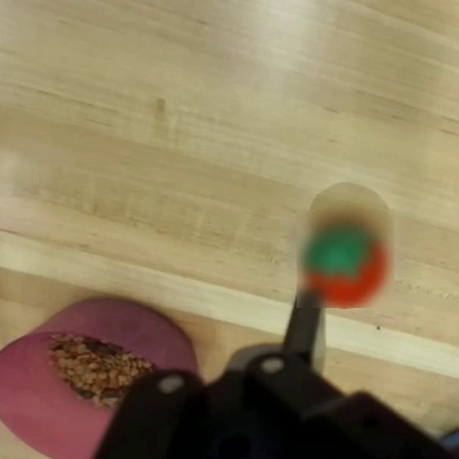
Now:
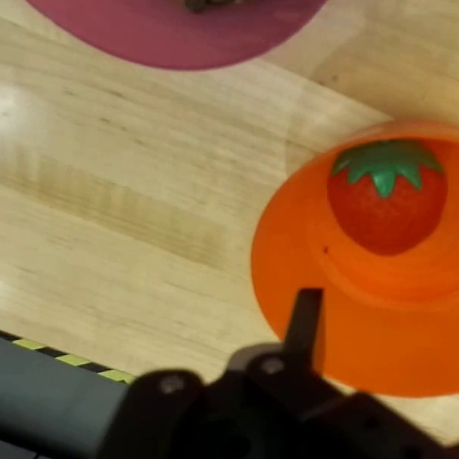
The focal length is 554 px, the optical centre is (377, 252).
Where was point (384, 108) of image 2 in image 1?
hidden
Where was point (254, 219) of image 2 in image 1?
out of view
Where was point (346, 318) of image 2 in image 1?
out of view
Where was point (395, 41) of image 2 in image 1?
hidden
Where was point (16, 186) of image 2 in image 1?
out of view
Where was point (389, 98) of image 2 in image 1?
hidden
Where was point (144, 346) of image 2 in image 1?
out of view
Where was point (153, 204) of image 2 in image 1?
out of view
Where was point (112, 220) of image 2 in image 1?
out of view
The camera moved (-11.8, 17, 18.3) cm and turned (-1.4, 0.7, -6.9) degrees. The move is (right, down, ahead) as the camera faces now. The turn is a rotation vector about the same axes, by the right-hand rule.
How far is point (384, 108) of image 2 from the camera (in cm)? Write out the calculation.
In image 1: hidden, so can't triangulate
Depth ≈ 22.4 cm
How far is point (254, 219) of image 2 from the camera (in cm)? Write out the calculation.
In image 1: out of view, so can't triangulate
Depth ≈ 26.1 cm
